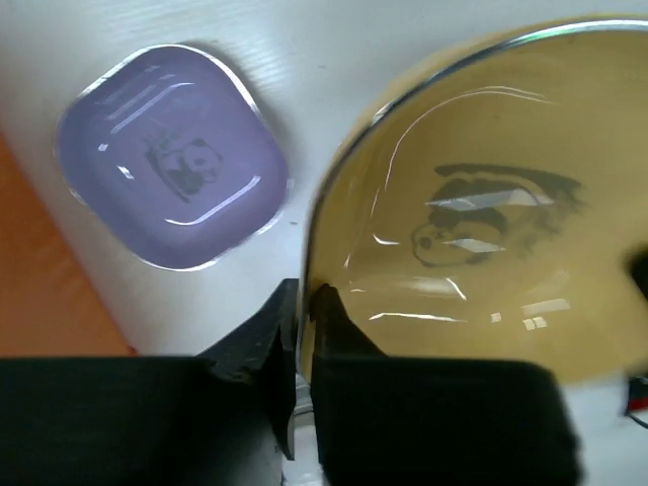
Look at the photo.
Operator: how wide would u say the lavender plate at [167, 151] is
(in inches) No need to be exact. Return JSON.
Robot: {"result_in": 6}
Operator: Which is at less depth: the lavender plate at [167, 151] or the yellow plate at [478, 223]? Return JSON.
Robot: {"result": "yellow plate"}
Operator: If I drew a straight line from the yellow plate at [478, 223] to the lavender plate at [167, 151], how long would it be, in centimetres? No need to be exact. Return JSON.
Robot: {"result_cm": 24}
